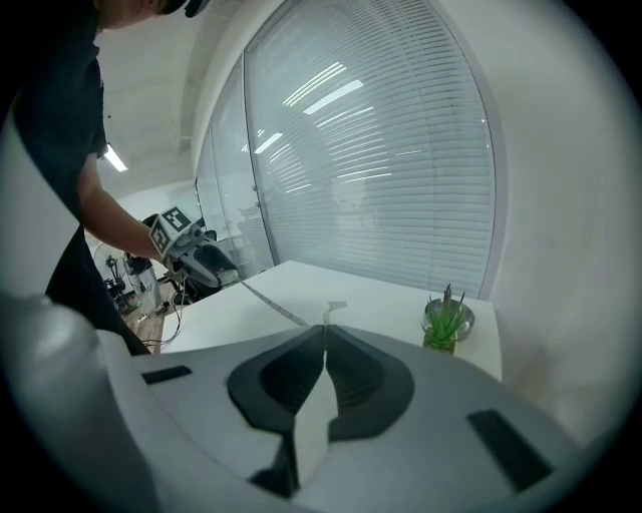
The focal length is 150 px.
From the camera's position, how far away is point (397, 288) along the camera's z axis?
0.371m

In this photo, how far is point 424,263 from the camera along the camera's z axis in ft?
1.308

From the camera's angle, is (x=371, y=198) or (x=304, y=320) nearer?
(x=304, y=320)

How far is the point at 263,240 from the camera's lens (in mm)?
993

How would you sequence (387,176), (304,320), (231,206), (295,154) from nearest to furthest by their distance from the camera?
(304,320), (387,176), (295,154), (231,206)

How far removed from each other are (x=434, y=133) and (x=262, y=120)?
0.847 meters

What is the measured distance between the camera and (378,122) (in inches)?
13.52

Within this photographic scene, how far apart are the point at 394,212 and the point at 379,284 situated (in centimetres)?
21.1

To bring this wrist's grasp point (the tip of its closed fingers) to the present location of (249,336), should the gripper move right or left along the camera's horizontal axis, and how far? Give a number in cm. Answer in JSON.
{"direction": "left", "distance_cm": 16.3}

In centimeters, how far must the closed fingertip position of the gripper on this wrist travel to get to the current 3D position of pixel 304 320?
24.7

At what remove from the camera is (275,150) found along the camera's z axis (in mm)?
660

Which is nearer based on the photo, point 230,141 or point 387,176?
point 387,176

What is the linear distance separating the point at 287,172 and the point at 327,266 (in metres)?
0.473

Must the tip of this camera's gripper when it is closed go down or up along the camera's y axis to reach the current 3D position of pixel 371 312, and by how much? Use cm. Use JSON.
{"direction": "down", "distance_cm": 8.4}

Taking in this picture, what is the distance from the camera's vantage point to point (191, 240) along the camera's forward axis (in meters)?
0.262

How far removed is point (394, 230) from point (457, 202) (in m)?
0.191

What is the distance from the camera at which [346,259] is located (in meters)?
0.586

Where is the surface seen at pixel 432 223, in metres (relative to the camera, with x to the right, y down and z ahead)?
(0.289, -0.069, 0.354)

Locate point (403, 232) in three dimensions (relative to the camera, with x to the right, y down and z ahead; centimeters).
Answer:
(23.2, -4.9, 41.6)

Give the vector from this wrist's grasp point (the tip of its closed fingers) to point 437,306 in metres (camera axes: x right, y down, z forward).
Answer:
(0.236, 0.062, 0.150)

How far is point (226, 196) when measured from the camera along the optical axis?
1361 mm

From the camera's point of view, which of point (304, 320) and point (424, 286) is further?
point (424, 286)

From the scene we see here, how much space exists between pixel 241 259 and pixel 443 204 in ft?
5.694

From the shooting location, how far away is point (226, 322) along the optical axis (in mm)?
345

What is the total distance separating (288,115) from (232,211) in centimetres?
111.7

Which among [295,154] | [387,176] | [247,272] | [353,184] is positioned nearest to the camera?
[387,176]

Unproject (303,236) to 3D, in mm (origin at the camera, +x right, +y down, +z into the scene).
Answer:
(-104, -61, 721)
